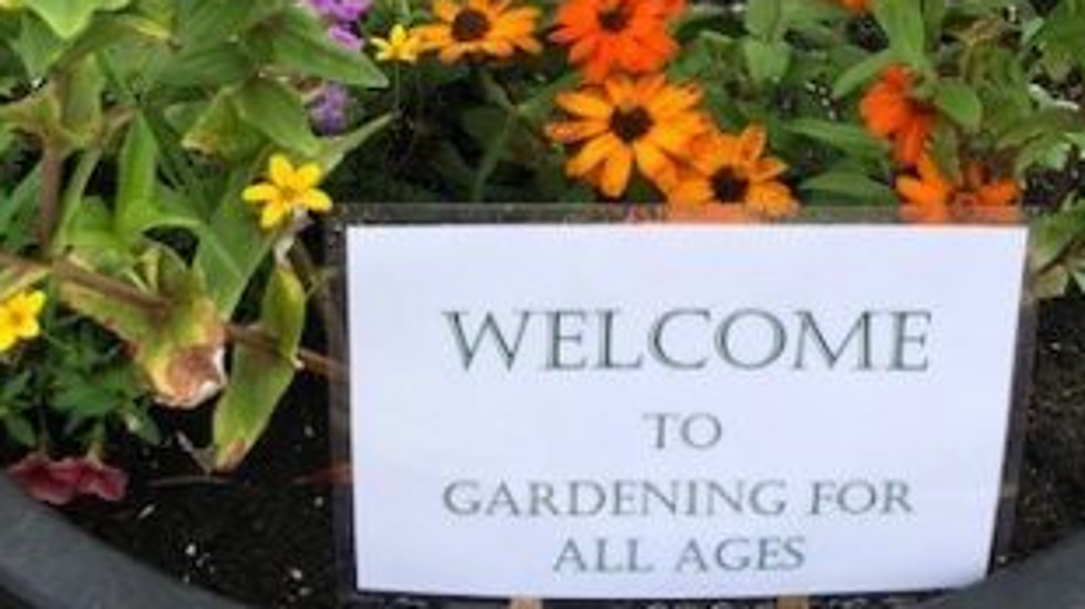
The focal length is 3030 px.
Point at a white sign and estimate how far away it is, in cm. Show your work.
Position in the image: (677, 404)
Edge pixels: (355, 411), (1006, 397)
Apparent size = sqrt((1006 - 355)**2 + (411 - 397)**2) = 651 px
Actual size ~ 30.3 cm
Depth = focal length * actual size / apparent size = 3030 * 30.3 / 651 = 141.0 cm
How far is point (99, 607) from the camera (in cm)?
141.7
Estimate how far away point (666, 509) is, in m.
1.433
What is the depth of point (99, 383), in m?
1.573
